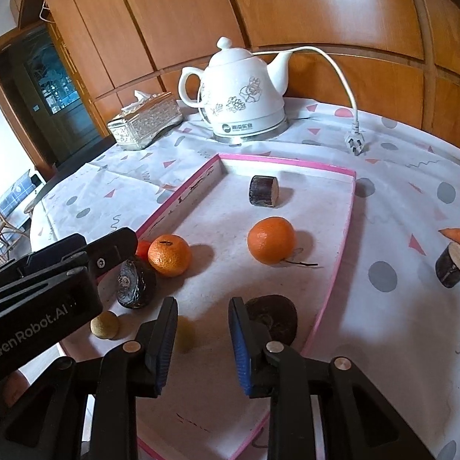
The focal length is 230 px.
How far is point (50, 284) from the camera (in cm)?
6.6
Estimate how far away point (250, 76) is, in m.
0.29
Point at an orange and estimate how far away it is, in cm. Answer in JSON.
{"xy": [270, 239], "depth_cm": 17.0}
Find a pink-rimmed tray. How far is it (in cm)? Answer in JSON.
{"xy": [202, 421], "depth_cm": 12.2}
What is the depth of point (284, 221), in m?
0.17
